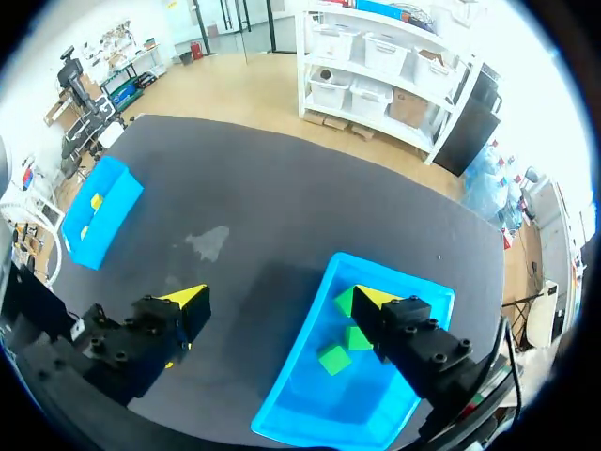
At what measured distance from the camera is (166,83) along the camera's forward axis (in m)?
2.276

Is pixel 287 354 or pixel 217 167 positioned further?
pixel 217 167

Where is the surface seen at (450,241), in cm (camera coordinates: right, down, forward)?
(28.3, 4.0, 26.1)

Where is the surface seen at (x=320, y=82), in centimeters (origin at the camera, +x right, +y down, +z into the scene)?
(21.8, -93.2, 110.4)

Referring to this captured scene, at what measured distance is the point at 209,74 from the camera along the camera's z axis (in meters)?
2.121

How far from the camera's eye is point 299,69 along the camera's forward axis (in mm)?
1097

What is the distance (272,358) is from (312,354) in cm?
5.1

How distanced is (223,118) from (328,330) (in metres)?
1.807

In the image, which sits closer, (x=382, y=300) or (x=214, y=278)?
(x=382, y=300)

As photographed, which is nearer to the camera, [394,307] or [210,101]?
[394,307]

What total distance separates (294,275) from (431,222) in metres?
0.251

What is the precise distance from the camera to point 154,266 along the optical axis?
0.893ft

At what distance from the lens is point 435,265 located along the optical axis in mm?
248

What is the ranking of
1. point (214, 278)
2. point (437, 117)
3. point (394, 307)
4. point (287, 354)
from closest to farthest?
point (394, 307), point (287, 354), point (214, 278), point (437, 117)

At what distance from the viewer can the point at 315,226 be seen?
29.0cm

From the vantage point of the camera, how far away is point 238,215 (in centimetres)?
30.5

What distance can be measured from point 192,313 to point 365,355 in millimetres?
235

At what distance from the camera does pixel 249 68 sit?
2085 millimetres

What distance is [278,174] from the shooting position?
0.336 m

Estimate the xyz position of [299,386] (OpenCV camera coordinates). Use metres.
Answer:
(0.014, 0.215, 0.187)

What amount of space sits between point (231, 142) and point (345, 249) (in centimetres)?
30.5

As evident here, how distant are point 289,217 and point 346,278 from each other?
12.3cm

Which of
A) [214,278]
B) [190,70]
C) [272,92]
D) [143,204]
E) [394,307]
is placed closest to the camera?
[394,307]
